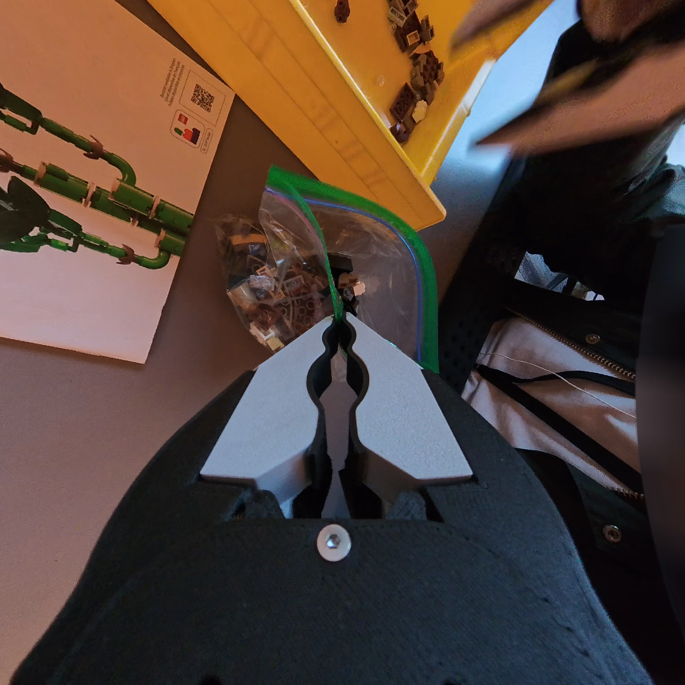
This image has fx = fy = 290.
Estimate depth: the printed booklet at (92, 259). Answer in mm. 173 millimetres.
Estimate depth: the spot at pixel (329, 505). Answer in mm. 312 millimetres.
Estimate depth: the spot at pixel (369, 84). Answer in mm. 254 millimetres.
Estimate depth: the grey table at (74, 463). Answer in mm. 184 millimetres.
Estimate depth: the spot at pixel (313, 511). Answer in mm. 299 millimetres.
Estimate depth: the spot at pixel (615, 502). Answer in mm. 251 millimetres.
